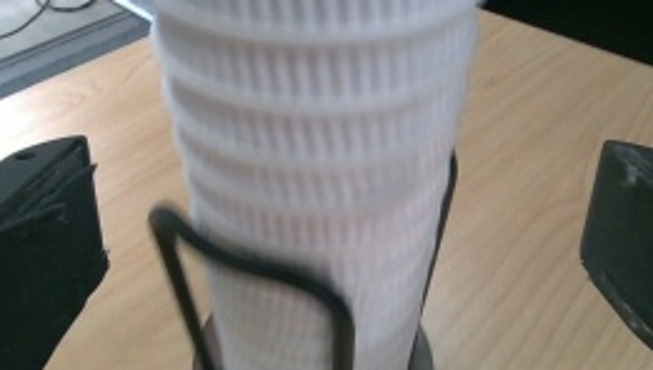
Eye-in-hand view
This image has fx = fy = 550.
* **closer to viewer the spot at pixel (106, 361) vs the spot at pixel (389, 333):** The spot at pixel (389, 333).
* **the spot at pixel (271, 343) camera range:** 168 millimetres.
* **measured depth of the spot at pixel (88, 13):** 1874 millimetres.
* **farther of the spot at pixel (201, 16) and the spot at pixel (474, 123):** The spot at pixel (474, 123).
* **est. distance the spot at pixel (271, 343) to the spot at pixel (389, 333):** 37 millimetres.
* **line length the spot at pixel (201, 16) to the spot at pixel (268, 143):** 29 millimetres.
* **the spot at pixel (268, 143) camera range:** 114 millimetres.
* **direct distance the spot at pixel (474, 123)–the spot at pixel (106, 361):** 284 millimetres.
